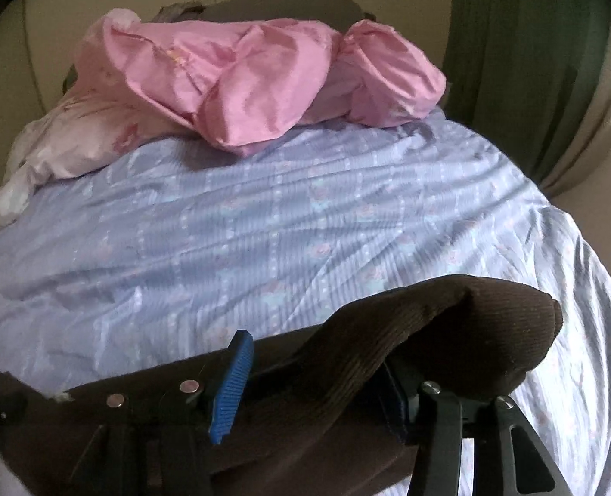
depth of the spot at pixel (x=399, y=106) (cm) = 45
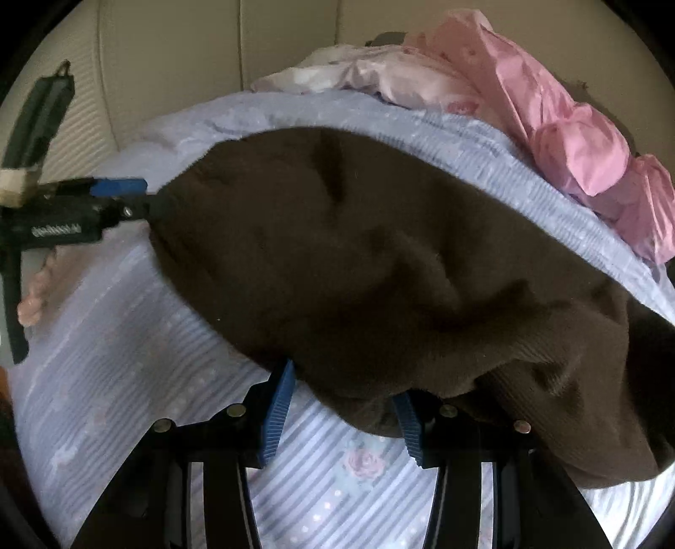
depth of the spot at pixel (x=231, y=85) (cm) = 110
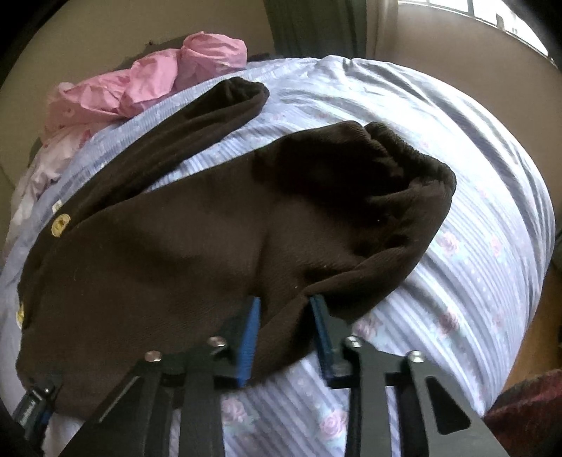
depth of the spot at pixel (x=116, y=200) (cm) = 19
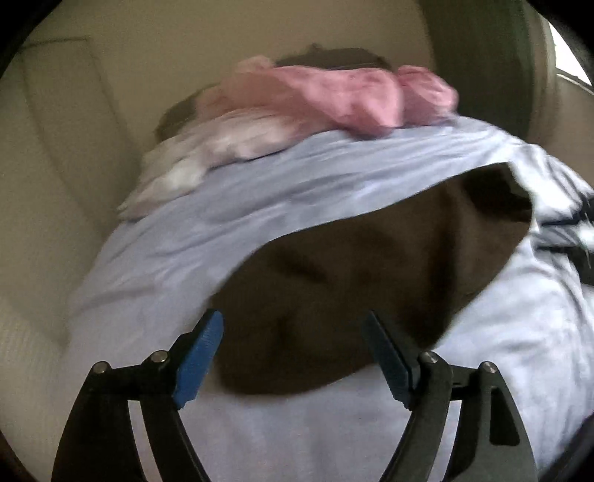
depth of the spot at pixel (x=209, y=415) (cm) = 22
